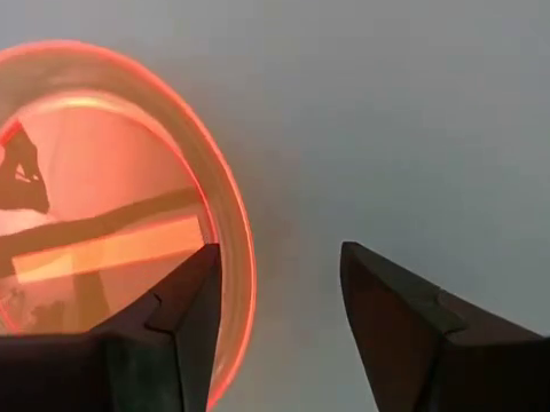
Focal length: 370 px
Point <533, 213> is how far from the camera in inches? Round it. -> About 4 inches
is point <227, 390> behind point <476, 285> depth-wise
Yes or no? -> Yes
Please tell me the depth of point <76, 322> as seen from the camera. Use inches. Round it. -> About 5 inches
